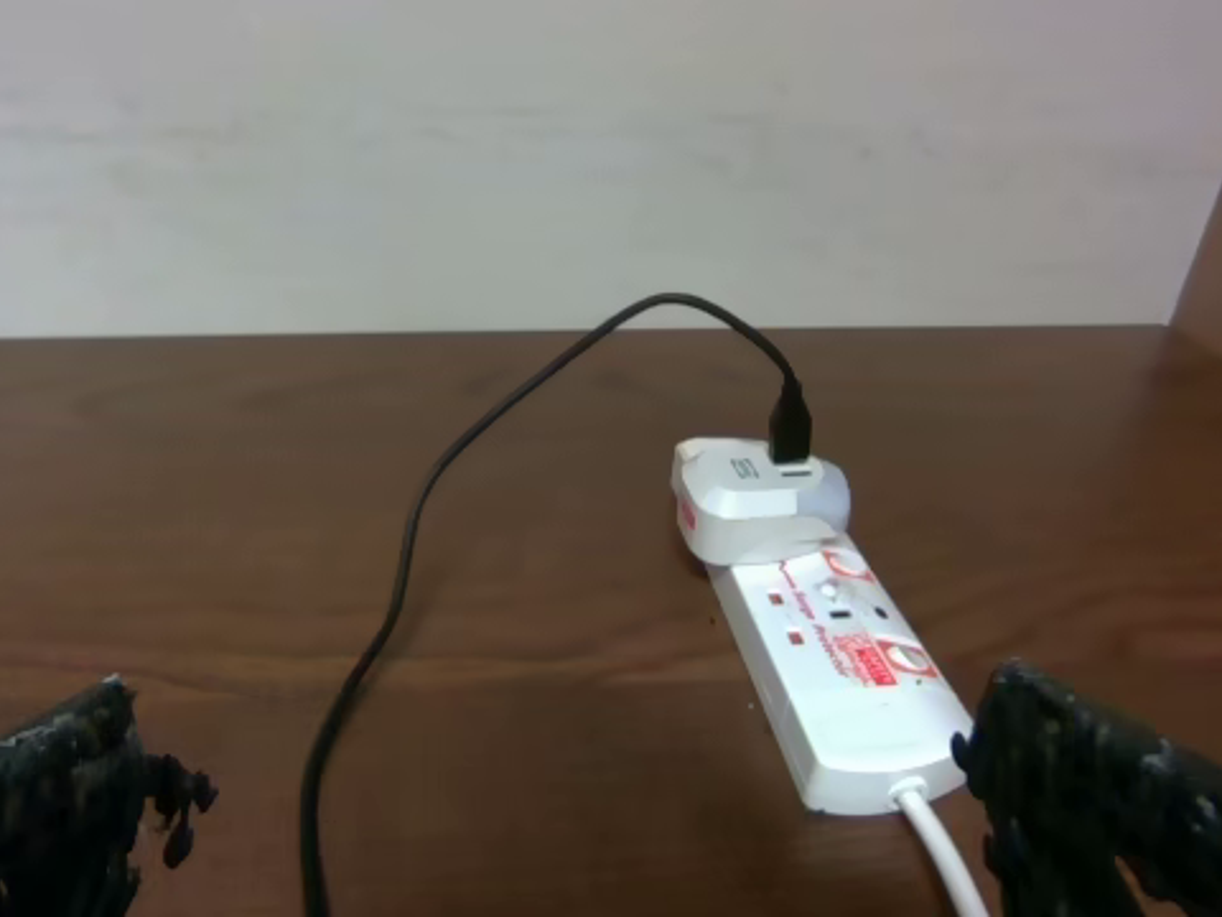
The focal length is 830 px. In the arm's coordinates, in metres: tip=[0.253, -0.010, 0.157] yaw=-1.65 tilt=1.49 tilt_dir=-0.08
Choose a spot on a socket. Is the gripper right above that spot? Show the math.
Socket: at (823, 655)
Where the gripper would land: below the picture
Offset right in the picture ≈ 0.105 m
Offset up in the picture ≈ 0.167 m
Picture right, in the arm's axes = (cos(yaw), sin(yaw)) = (cos(-1.65), sin(-1.65)) = (-0.079, -0.997)
Picture up, in the arm's axes = (-sin(yaw), cos(yaw)) = (0.997, -0.079)
Move = offset right × picture right + offset up × picture up = 0.105 × (-0.079, -0.997) + 0.167 × (0.997, -0.079) = (0.158, -0.118) m
Target = tip + move = (0.253, -0.010) + (0.158, -0.118) = (0.411, -0.128) m
Distance to move = √(0.158² + (-0.118)²) = 0.197 m
Lined up (within 0.02 m)? 0.197 ≥ 0.02, so no
